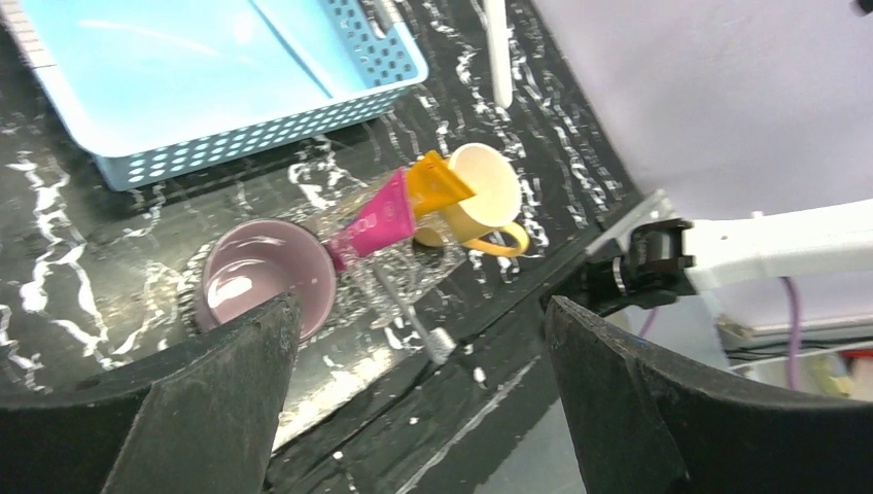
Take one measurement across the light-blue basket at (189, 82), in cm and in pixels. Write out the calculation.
Physical span ≈ 27.3 cm
Opposite edges: (48, 95), (400, 95)
Span in the image = 400 − 48 = 352 px
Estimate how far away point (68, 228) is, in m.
0.316
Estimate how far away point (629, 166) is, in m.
0.756
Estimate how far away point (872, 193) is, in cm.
57.9
